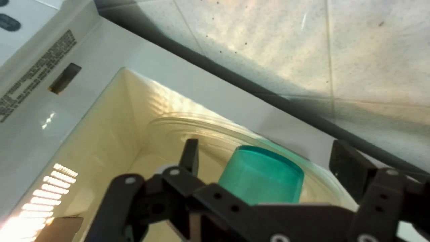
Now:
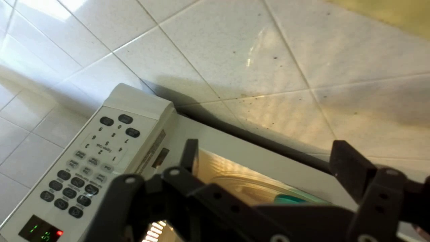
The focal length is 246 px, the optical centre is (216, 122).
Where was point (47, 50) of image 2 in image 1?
out of view
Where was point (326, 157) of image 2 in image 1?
[305, 102]
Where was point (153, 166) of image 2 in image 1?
[52, 90]
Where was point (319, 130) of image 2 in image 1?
[310, 57]
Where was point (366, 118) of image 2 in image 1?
[394, 34]
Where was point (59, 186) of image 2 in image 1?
out of view
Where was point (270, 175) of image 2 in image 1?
[233, 119]
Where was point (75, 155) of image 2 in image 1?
out of view
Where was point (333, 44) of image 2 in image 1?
out of view
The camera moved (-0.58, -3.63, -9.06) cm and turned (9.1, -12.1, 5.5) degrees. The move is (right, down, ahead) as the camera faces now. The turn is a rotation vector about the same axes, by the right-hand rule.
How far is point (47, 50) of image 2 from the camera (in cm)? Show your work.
In image 1: out of view, so can't triangulate
Estimated depth ≈ 39.2 cm
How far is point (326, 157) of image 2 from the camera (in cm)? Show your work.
In image 1: (305, 102)
Lens distortion: small
Corrected for the turn = (305, 102) rotated by (-9.1, 12.1, -5.5) degrees = (368, 129)
Disparity in x = 368 - 326 = 42 px
Pixels from centre = 368 - 216 = 152 px
Depth = (focal length · move right - pixels from centre · move ahead) / disparity = (246 · (-0.58) - 152 · (-9.06)) / 42 = (-142.68 - (-1377.12)) / 42 = 1234.44 / 42 = 29.4 cm
